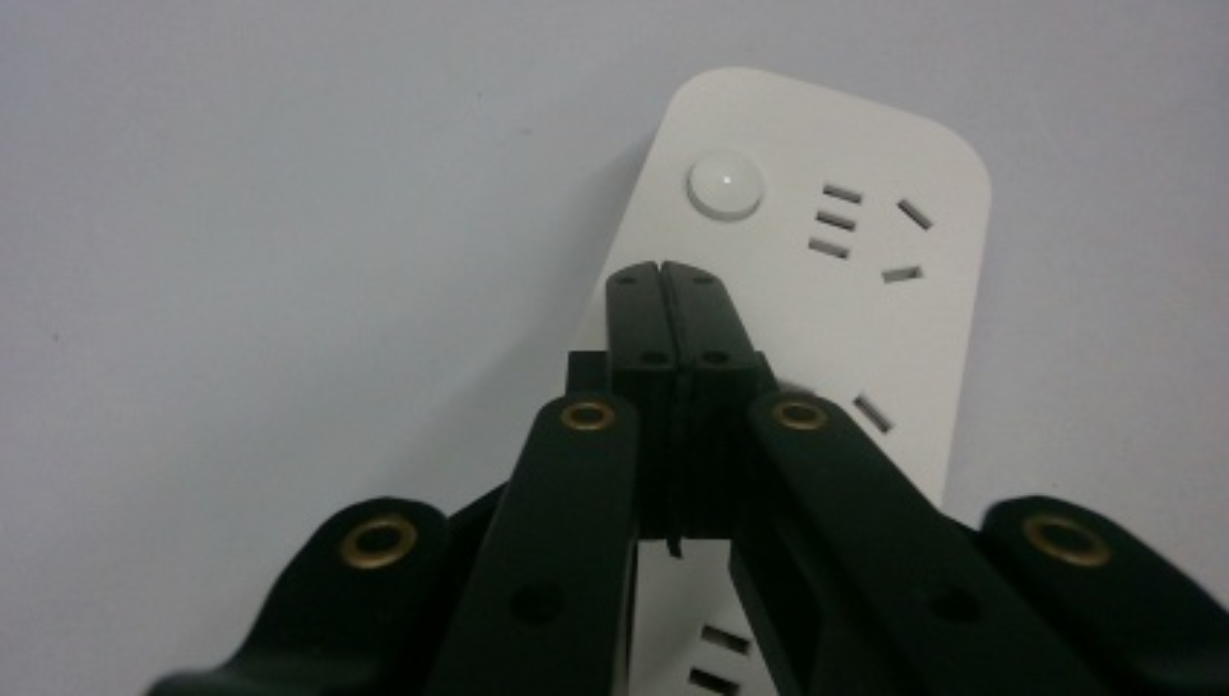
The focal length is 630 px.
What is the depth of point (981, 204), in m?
0.12
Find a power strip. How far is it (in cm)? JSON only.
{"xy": [813, 192], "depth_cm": 12.5}
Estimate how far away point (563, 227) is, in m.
0.15
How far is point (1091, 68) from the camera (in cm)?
17.6
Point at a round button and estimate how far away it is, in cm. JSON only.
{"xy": [723, 178], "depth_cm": 12.4}
